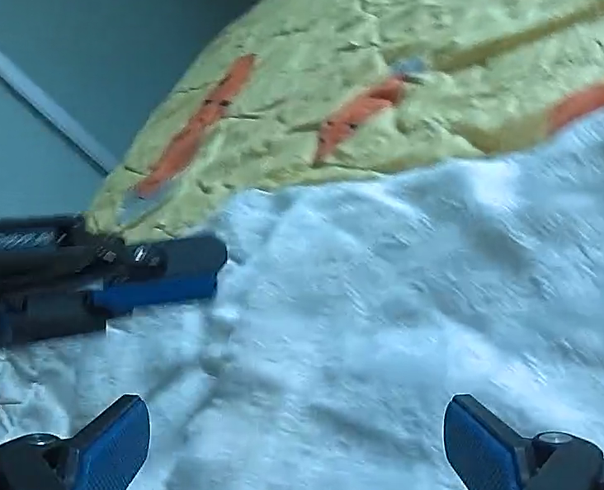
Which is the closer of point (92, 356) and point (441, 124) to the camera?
point (441, 124)

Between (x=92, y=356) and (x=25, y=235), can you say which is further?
(x=92, y=356)

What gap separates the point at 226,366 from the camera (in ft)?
0.825

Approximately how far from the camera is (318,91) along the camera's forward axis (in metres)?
0.450

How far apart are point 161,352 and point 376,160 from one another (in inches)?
6.07

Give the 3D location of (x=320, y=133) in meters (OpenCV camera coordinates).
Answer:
(0.012, -0.072, 0.396)

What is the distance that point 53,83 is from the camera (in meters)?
1.070

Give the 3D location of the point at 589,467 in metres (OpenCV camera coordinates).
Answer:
(0.043, 0.033, 0.080)

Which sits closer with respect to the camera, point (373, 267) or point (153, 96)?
point (373, 267)

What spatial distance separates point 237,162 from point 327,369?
28.1cm

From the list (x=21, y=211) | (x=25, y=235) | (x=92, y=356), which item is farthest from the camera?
(x=21, y=211)

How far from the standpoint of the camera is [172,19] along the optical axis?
1.328m

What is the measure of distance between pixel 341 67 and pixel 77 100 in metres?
0.804

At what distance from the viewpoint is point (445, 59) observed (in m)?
0.349

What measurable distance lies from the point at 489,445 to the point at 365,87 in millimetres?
331

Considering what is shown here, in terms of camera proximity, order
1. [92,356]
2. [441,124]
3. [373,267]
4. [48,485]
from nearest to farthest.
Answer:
[48,485] < [373,267] < [441,124] < [92,356]

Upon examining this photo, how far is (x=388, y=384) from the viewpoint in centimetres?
18.6

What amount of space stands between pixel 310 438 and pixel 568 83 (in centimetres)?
19.1

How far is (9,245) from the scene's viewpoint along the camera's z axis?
19.7 centimetres

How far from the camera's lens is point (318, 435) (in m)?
0.189

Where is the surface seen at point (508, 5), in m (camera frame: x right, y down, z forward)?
(0.126, -0.147, 0.344)

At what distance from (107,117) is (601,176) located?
3.638 ft

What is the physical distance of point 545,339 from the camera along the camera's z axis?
0.157 meters
